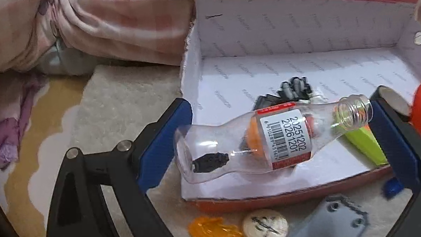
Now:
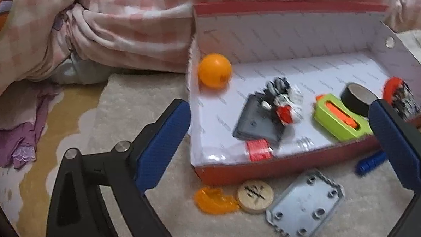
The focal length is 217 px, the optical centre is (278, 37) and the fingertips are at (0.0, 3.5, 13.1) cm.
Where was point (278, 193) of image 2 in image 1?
[294, 225]
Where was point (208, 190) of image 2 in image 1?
[206, 220]
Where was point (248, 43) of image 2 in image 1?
[259, 32]
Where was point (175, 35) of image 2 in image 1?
[170, 20]
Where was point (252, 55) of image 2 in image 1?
[263, 46]
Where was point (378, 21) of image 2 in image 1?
[407, 14]
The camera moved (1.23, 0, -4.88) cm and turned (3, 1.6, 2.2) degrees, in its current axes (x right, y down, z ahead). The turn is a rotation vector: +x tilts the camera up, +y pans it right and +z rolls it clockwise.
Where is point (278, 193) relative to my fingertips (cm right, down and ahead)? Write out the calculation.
Match in image 1: (294, 225)
Lens distortion: too large to triangulate
Depth: about 15.2 cm
Right of the camera: about 0.0 cm
Down from the camera: about 13.5 cm
From the fingertips = (right, down, depth) - fingertips = (0.0, 13.5, 15.2) - (0.0, 3.5, 13.1) = (0.0, 10.0, 2.1) cm
If I closed now, would that point be between the fingertips? no
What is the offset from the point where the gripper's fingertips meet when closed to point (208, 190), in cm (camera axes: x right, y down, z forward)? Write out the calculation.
Match in image 1: (206, 220)
Lens distortion: too large to triangulate
Depth: about 13.6 cm
Right of the camera: about -5.6 cm
Down from the camera: about 12.3 cm
From the fingertips = (right, down, depth) - fingertips = (-5.6, 12.3, 13.6) - (0.0, 3.5, 13.1) = (-5.6, 8.8, 0.5) cm
If I closed now, would that point be between the fingertips? no
